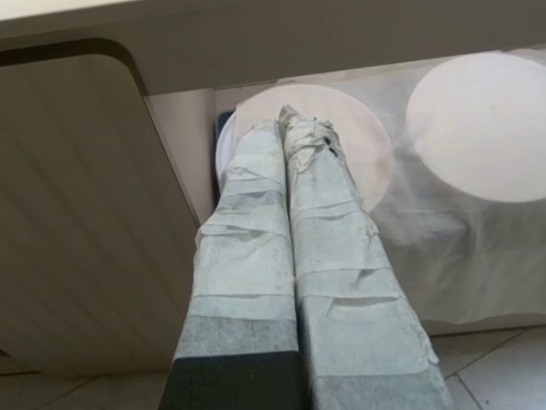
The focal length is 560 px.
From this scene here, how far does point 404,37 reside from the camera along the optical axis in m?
0.403

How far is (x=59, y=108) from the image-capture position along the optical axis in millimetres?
425

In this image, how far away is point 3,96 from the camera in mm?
406

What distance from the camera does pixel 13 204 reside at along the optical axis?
0.544 metres

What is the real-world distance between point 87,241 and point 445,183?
463mm

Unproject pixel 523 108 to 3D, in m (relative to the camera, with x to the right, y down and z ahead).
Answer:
(0.352, -0.137, 0.788)

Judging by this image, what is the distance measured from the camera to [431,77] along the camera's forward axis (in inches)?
32.67

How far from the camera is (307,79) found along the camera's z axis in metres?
0.861

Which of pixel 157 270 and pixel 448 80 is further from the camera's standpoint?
pixel 448 80

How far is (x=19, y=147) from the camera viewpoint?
1.526 ft

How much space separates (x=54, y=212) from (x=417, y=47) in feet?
1.285

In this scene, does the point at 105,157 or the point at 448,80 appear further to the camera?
the point at 448,80

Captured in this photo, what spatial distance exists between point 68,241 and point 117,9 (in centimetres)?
35.1

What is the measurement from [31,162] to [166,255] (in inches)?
9.05

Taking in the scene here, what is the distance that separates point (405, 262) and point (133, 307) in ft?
1.295

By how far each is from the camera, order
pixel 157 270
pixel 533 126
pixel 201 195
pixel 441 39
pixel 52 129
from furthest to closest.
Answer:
pixel 533 126 > pixel 157 270 > pixel 201 195 > pixel 52 129 > pixel 441 39

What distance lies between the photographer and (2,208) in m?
0.552

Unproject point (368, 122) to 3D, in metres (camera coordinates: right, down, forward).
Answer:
(0.139, -0.121, 0.808)

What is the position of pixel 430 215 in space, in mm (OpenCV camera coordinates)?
(209, 13, 748)

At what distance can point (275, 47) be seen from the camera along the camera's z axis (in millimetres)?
402

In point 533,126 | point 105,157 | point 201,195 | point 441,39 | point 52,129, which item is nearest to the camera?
point 441,39

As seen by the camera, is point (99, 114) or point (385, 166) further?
point (385, 166)

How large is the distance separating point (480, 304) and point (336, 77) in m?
0.418
